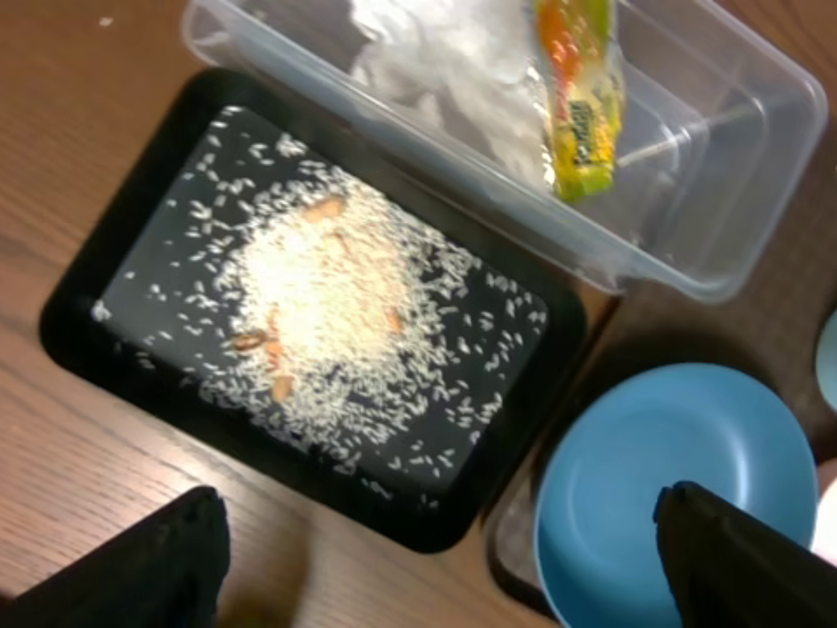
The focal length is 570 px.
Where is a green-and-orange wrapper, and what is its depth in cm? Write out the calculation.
Pixel: (576, 88)
Endpoints: (548, 102), (621, 96)
Size in pixels = √((621 - 548)² + (102 - 96)²) = 73 px
Real size ≈ 4.3 cm
Depth = focal length · real size / size in pixels = 570 · 4.3 / 73 = 33.6 cm
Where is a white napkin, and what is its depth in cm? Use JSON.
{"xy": [435, 51], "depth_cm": 33.3}
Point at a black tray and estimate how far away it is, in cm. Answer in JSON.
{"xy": [452, 513], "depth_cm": 37.7}
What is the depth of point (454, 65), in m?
0.334
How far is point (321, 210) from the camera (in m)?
0.352
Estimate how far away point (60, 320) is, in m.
0.329
